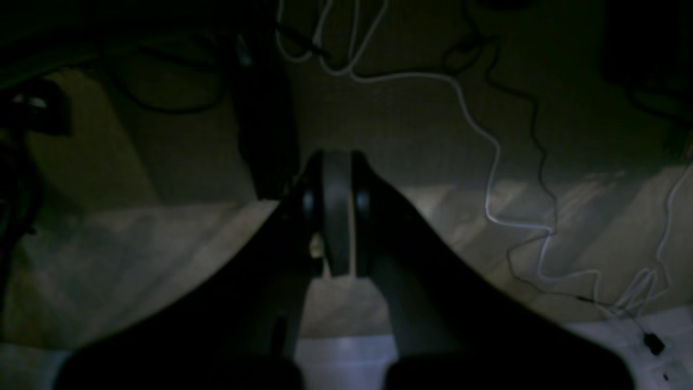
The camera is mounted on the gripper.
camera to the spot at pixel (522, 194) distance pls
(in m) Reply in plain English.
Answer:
The spot at pixel (522, 194) lies at roughly 0.477 metres from the camera.
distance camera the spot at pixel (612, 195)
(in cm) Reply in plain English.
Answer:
The spot at pixel (612, 195) sits 49.2 centimetres from the camera.
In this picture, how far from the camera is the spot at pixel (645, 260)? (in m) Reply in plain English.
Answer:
The depth of the spot at pixel (645, 260) is 0.572 metres.
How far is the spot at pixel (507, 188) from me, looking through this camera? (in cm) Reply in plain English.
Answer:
In camera coordinates, the spot at pixel (507, 188) has a depth of 47.0 centimetres.
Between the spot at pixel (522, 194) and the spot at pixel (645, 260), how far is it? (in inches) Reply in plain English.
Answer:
The straight-line distance between the spot at pixel (645, 260) and the spot at pixel (522, 194) is 13.4 inches.
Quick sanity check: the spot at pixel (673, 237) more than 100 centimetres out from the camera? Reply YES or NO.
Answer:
NO
